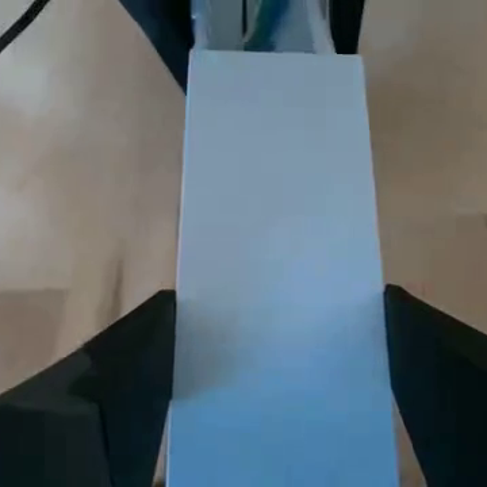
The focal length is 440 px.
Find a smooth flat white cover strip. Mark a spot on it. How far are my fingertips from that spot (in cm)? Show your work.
Where the fingertips would meet: pixel (280, 319), depth ~ 10.9 cm
Smooth flat white cover strip: pixel (277, 244), depth ~ 10.1 cm
Forward = object depth - fingertip depth = 10.1 - 10.9 = -0.8 cm
Right of the fingertips ~ -0.1 cm
Down from the fingertips ~ -1.9 cm
Total distance = sqrt(forward**2 + right**2 + down**2) = sqrt((-0.8)**2 + (-0.1)**2 + (-1.9)**2) = 2.1 cm
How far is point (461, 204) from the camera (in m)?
0.16
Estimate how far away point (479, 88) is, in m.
0.17
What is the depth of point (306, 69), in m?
0.12
